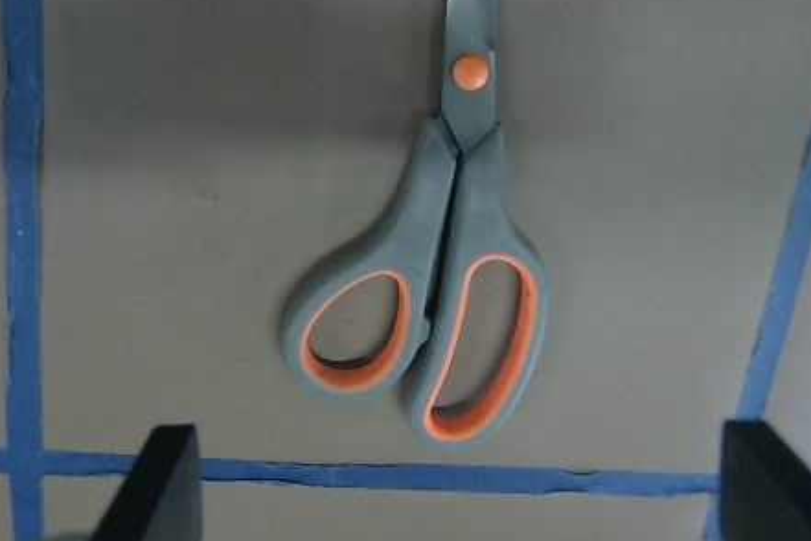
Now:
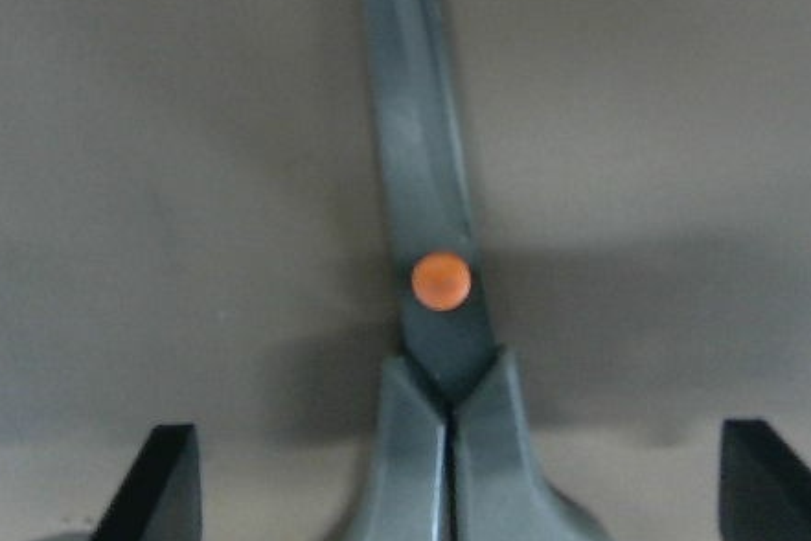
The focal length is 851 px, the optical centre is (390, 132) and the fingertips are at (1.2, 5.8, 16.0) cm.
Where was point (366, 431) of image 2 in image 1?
[405, 161]
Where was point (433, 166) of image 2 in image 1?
[478, 1]
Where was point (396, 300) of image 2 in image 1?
[440, 79]
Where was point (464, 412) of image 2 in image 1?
[469, 159]
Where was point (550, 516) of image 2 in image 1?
[508, 231]
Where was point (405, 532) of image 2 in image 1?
[419, 227]
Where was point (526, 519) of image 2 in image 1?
[494, 231]
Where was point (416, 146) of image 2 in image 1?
out of view
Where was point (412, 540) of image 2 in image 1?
[423, 232]
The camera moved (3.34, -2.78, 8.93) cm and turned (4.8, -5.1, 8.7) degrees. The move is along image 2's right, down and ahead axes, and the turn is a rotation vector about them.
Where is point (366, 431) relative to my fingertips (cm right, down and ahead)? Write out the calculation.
Match in image 1: (405, 161)
Lens distortion: small
Without the rotation = (405, 161) rotated by (-4.8, 5.1, -8.7) degrees = (491, 224)
Shift in y = 224 − 431 = -207 px
Pixels from centre = 224 − 132 = 92 px
Depth = (focal length × move down − pixels from centre × move ahead) ÷ shift = (851 × (-2.78) − 92 × 8.93) ÷ (-207) = (-2365.78 − 821.56) ÷ (-207) = -3187.34 ÷ (-207) = 15.4 cm
Right of the camera = (x − centre x) × depth ÷ focal length = (366 − 390) × 15.4 ÷ 851 = -0.4 cm
Down from the camera = (y − centre y) × depth ÷ focal length = (431 − 132) × 15.4 ÷ 851 = 5.4 cm
Offset = (right, down, depth) − fingertips = (-0.4, 5.4, 15.4) − (1.2, 5.8, 16.0) = (-1.6, -0.4, -0.6) cm
Between the fingers? yes
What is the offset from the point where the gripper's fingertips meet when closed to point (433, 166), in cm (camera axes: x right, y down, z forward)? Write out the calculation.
Match in image 1: (478, 1)
Lens distortion: small
Without the rotation = (478, 1) rotated by (-4.8, 5.1, -8.7) degrees = (538, 54)
Shift in y = 54 − 166 = -112 px
Pixels from centre = 54 − 132 = -78 px
Depth = (focal length × move down − pixels from centre × move ahead) ÷ shift = (851 × (-2.78) − (-78) × 8.93) ÷ (-112) = (-2365.78 − (-696.54)) ÷ (-112) = -1669.24 ÷ (-112) = 14.9 cm
Right of the camera = (x − centre x) × depth ÷ focal length = (433 − 390) × 14.9 ÷ 851 = 0.8 cm
Down from the camera = (y − centre y) × depth ÷ focal length = (166 − 132) × 14.9 ÷ 851 = 0.6 cm
Offset = (right, down, depth) − fingertips = (0.8, 0.6, 14.9) − (1.2, 5.8, 16.0) = (-0.4, -5.2, -1.1) cm
Between the fingers? no
